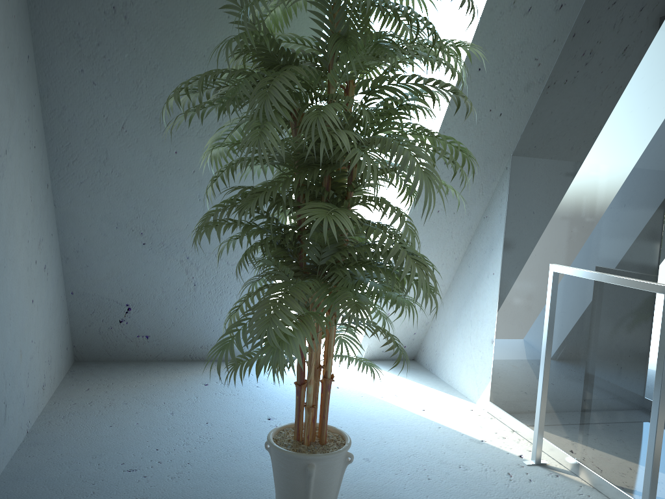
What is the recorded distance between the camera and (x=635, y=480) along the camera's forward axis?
82.2 inches

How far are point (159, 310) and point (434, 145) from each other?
2.06m

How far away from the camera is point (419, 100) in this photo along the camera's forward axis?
1.86 metres

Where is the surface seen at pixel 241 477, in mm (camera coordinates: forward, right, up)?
(2178, -345, -861)

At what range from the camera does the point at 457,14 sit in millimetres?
2670

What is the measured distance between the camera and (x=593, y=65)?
2.40 metres

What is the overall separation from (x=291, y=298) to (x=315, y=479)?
0.67 m

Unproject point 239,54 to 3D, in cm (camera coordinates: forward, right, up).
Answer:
(177, -29, 60)

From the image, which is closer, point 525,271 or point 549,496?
point 549,496

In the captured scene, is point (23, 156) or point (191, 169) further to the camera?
point (191, 169)

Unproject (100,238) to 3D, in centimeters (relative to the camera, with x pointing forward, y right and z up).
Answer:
(291, -117, 6)

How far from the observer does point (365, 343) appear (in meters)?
3.85

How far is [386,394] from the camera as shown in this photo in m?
3.27

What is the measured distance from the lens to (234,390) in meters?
3.16

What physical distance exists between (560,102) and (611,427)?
1.40 meters

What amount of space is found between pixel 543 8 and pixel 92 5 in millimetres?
1845

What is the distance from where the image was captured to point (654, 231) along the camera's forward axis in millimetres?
2057

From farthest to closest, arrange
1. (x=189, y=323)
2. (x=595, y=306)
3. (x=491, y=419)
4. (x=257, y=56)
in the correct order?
(x=189, y=323) > (x=491, y=419) > (x=595, y=306) > (x=257, y=56)

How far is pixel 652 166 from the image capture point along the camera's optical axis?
2.08 m

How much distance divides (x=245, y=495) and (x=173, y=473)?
1.04 feet

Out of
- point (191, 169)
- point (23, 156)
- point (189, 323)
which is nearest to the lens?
point (23, 156)

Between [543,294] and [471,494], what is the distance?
3.21 feet
